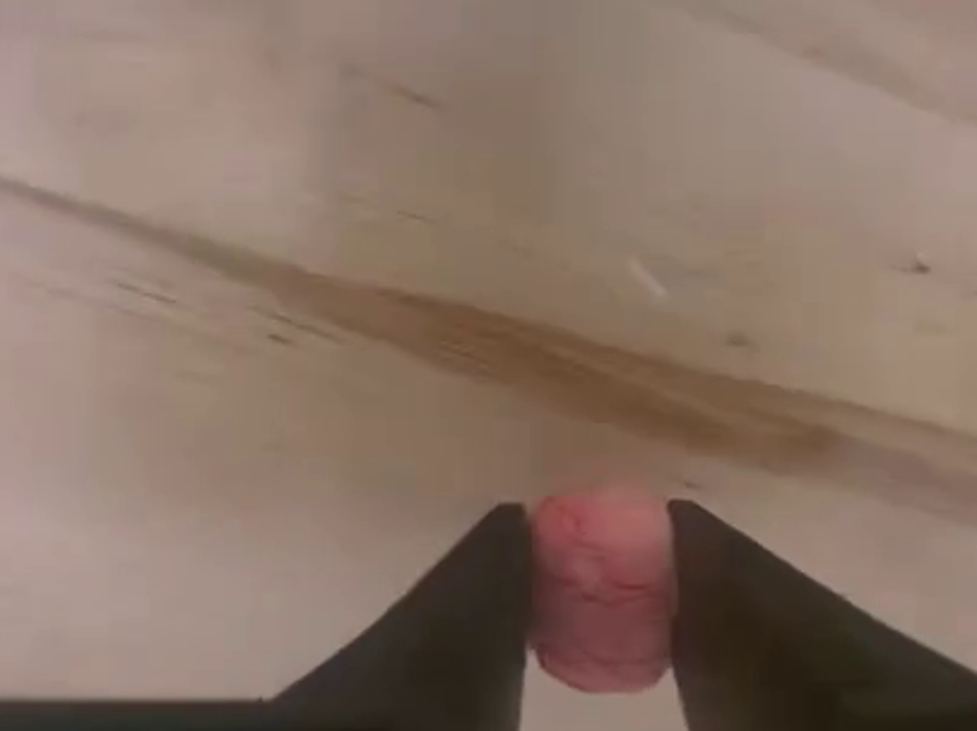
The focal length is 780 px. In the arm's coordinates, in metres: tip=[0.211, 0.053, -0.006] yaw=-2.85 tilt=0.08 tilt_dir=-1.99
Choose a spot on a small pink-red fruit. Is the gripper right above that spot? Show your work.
Small pink-red fruit: at (597, 604)
Spot straight below the gripper: (601, 527)
Error right in the picture ~ -0.003 m
Error up in the picture ~ -0.002 m
Picture right, in the arm's axes = (cos(yaw), sin(yaw)) = (cos(-2.85), sin(-2.85)) = (-0.958, -0.287)
Picture up, in the arm's axes = (-sin(yaw), cos(yaw)) = (0.287, -0.958)
Move = error right * picture right + error up * picture up = -0.003 * (-0.958, -0.287) + (-0.002) * (0.287, -0.958) = (0.002, 0.003) m
New position = tip + move = (0.211, 0.053) + (0.002, 0.003) = (0.213, 0.056) m
Distance to move = sqrt(0.002**2 + 0.003**2) = 0.004 m
Lined up (within 0.02 m)? 0.004 < 0.02, so yes
